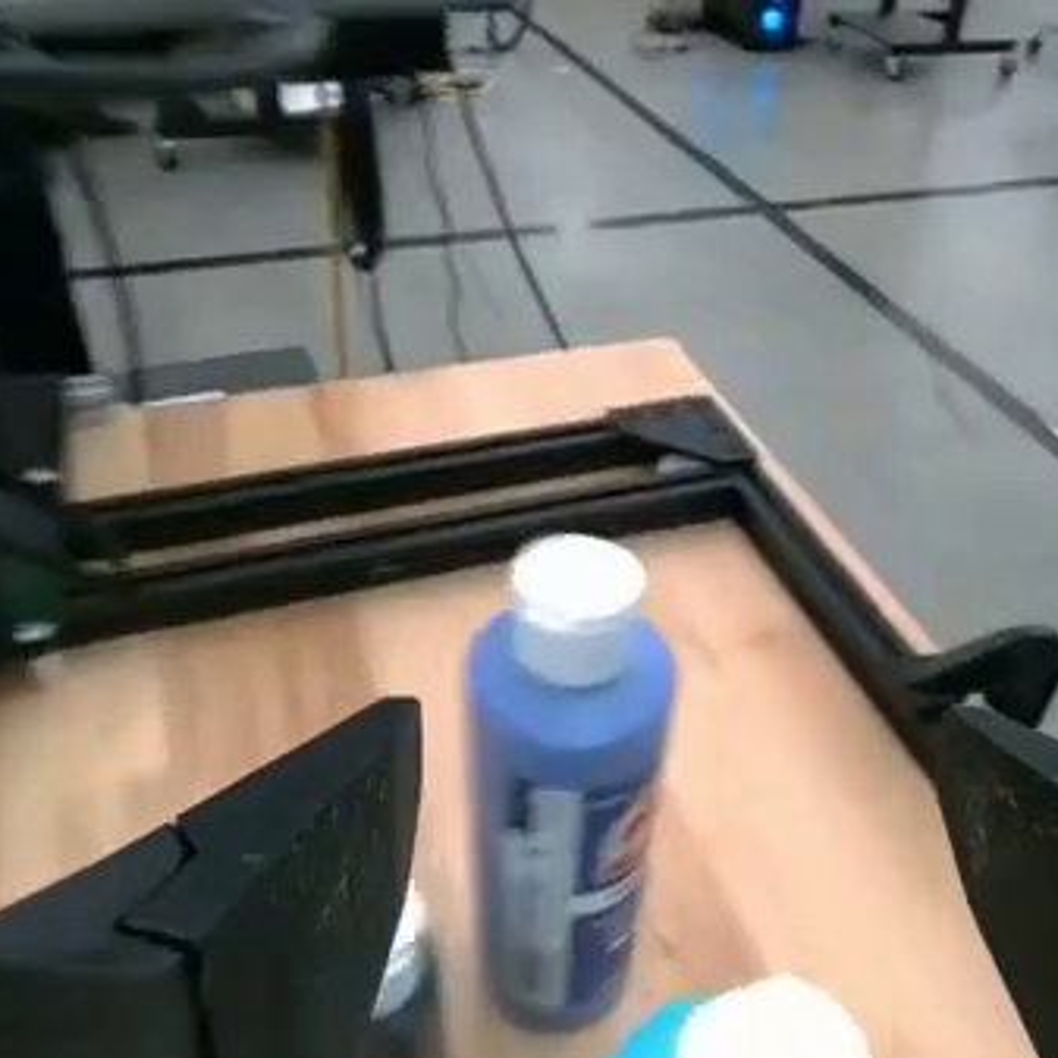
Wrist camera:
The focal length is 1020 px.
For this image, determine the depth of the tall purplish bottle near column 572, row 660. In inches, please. 8.6 inches from the camera.
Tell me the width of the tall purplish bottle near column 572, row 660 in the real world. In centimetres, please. My estimate is 4.3 centimetres.
